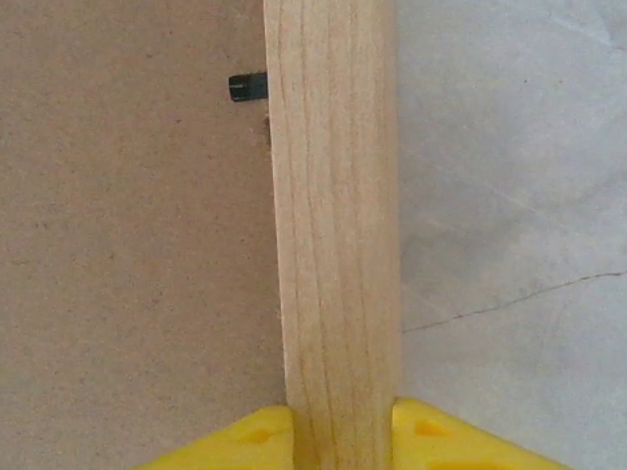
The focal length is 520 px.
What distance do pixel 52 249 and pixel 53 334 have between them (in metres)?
0.021

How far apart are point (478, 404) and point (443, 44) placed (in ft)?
0.236

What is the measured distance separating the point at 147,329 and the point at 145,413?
21 mm

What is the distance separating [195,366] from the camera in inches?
4.72

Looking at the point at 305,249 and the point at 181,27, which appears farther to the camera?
the point at 181,27

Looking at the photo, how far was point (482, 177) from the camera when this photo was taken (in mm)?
100

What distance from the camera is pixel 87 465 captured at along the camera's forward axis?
13.1cm

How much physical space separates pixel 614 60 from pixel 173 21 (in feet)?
0.279

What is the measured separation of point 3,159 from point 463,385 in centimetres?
11.5

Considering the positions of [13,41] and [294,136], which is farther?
[13,41]

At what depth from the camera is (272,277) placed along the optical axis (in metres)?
0.112

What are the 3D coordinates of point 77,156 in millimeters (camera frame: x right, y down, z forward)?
(-53, -18, 118)

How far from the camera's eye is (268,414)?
8.6 centimetres

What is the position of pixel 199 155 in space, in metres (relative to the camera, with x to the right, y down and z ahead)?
(-0.024, -0.017, 0.111)

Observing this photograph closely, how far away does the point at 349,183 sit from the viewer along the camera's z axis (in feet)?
0.272

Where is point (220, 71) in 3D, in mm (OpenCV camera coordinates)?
(-19, -33, 107)

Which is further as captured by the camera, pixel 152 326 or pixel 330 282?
pixel 152 326

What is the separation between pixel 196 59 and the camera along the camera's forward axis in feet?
0.355

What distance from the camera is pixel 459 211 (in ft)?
0.333

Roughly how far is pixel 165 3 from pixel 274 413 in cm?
8.3

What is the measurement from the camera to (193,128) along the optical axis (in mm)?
111
